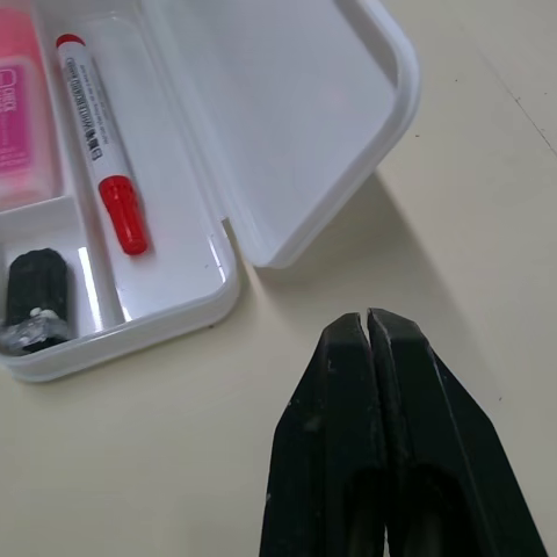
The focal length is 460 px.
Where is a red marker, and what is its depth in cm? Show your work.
Position in the image: (99, 138)
Edge pixels: (84, 150), (117, 139)
Span in pixels = sqrt((117 - 84)**2 + (150 - 139)**2) = 35 px
Actual span ~ 1.4 cm
Depth = focal length * actual span / span in pixels = 460 * 1.4 / 35 = 18.4 cm
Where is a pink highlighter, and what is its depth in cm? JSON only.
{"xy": [14, 150], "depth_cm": 18.1}
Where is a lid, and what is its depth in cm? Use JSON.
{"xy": [297, 89], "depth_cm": 14.9}
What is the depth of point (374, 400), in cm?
6.8
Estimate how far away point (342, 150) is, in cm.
13.2
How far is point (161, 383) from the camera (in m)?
0.157
